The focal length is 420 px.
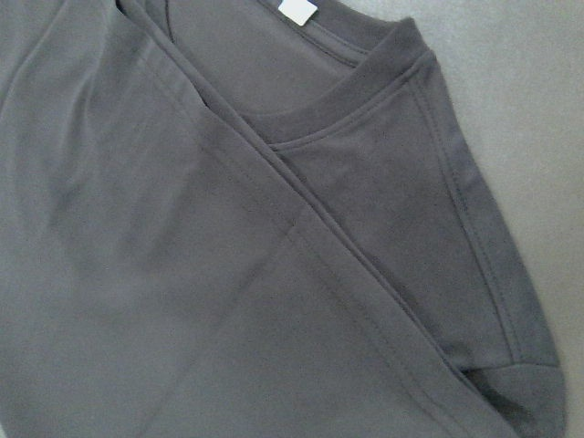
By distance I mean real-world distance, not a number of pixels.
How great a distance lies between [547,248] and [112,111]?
260mm

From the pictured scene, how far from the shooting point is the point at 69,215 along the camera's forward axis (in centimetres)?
29.7

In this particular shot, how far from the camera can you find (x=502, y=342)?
6.61 inches

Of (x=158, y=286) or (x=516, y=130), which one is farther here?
(x=158, y=286)

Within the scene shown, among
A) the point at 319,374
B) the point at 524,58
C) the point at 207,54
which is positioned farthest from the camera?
the point at 207,54

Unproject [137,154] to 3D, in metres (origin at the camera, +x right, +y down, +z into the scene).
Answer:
(-0.099, -0.040, 0.268)

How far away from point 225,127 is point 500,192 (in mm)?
144

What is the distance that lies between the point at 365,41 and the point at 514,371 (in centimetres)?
15.8

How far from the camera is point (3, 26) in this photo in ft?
1.13

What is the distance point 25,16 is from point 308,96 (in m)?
0.27

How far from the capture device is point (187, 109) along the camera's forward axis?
249 mm

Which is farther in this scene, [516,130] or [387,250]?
[387,250]

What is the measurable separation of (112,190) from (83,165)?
0.03 metres

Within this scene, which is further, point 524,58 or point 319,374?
point 319,374

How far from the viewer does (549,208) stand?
0.541 feet

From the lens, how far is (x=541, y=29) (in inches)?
6.63

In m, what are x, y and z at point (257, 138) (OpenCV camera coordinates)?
(-0.019, -0.043, 0.227)

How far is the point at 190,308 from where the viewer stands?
24.5 centimetres

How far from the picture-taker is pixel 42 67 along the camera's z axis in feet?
1.04

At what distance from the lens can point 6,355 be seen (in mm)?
328

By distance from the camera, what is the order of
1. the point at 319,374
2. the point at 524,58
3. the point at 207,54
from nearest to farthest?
the point at 524,58 < the point at 319,374 < the point at 207,54

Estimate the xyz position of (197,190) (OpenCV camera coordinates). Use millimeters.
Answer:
(-55, -16, 245)
